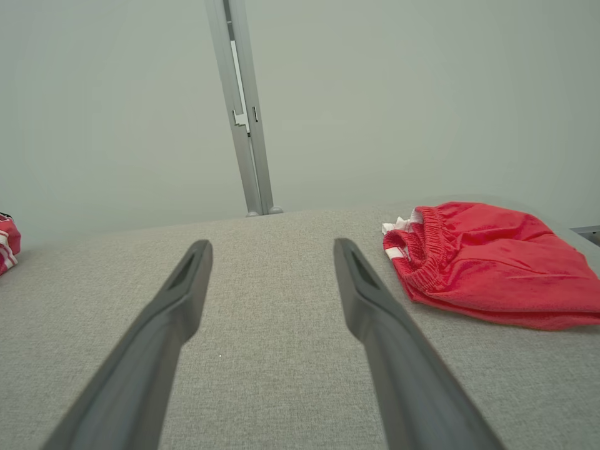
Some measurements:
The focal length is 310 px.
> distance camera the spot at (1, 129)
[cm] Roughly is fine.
~57 cm
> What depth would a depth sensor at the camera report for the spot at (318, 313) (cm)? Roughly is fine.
~27 cm
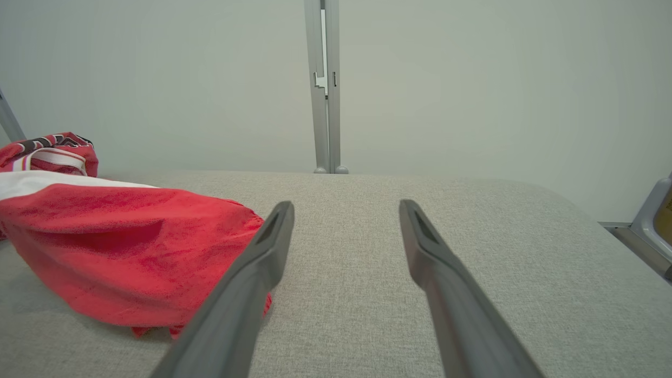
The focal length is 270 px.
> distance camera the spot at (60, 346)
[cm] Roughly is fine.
~19 cm
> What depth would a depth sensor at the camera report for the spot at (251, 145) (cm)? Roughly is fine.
~68 cm
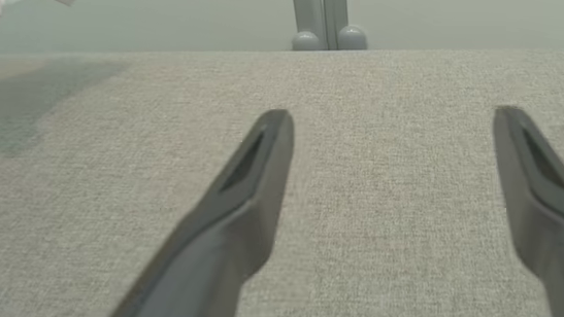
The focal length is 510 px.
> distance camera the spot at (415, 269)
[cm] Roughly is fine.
~20 cm
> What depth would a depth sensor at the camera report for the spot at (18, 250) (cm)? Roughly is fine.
~23 cm
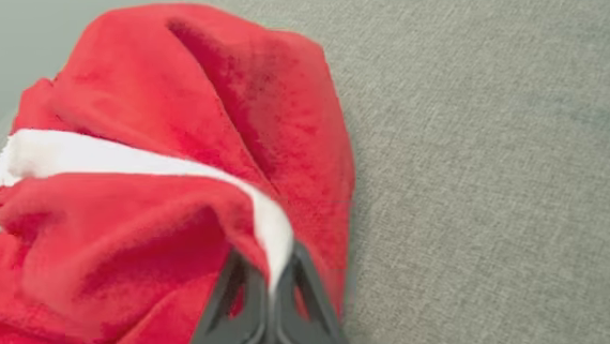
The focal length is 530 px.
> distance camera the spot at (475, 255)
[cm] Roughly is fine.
~17 cm
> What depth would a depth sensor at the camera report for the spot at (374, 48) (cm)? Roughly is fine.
~26 cm
